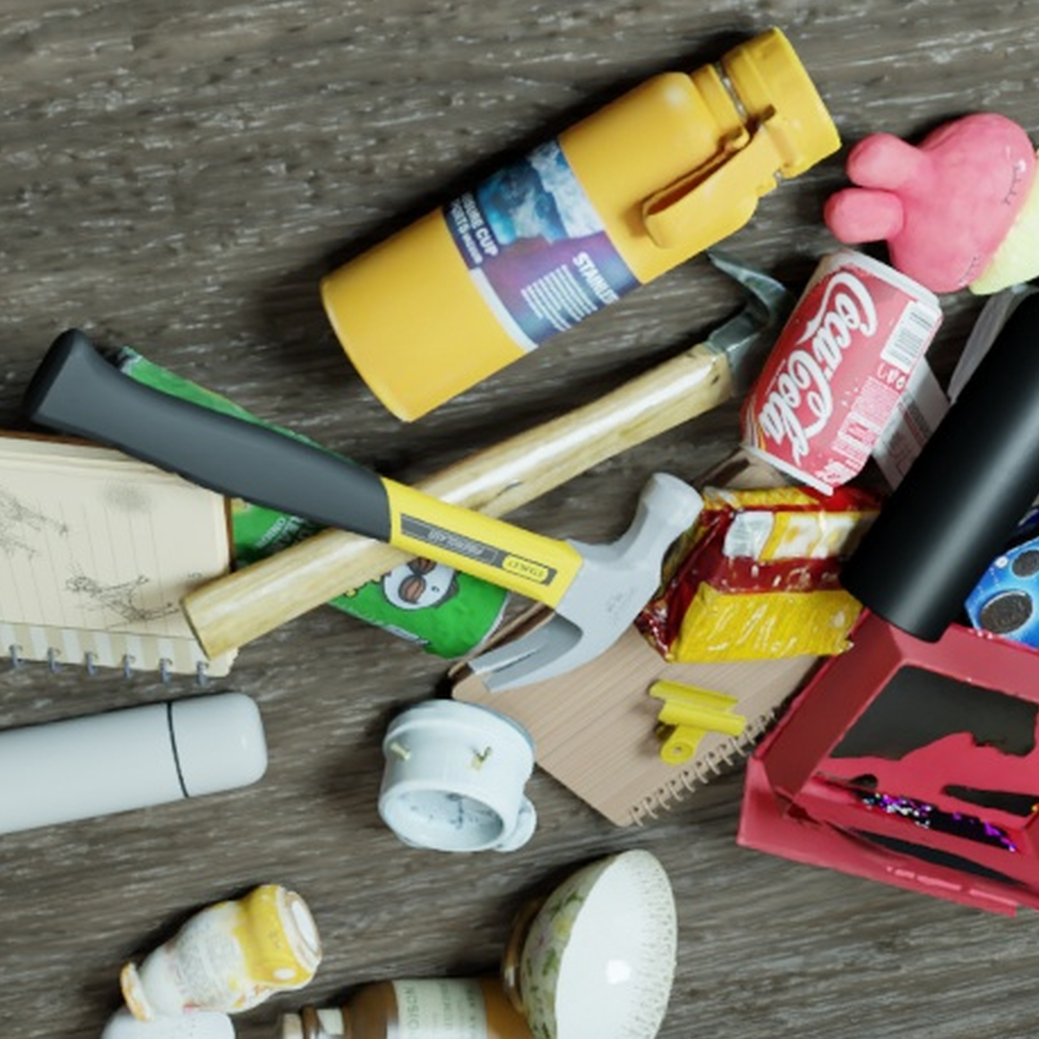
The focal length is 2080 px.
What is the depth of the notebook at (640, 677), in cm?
114.7
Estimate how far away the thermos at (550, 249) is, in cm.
92.0
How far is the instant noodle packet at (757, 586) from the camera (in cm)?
106.5
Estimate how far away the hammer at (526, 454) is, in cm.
97.4
